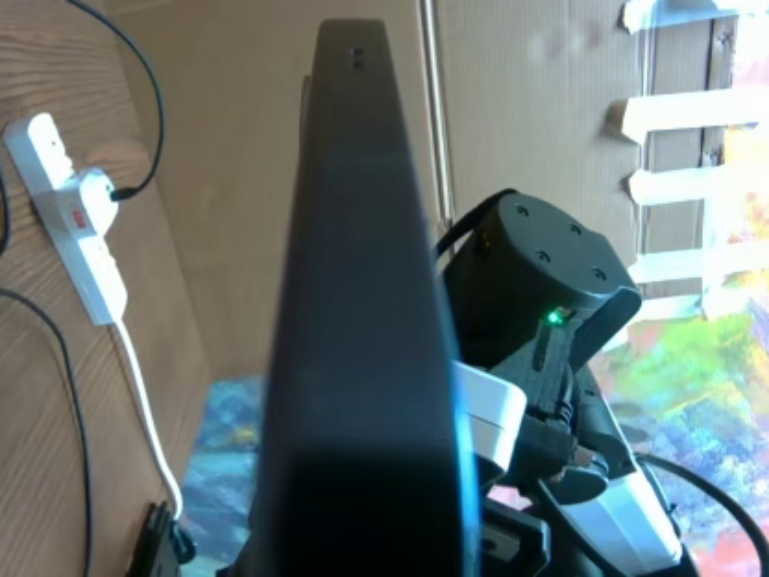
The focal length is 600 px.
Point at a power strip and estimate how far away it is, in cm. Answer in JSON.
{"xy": [69, 195], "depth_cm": 52.2}
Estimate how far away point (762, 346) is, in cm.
107.6
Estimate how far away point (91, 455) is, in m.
0.563
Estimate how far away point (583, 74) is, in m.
0.874
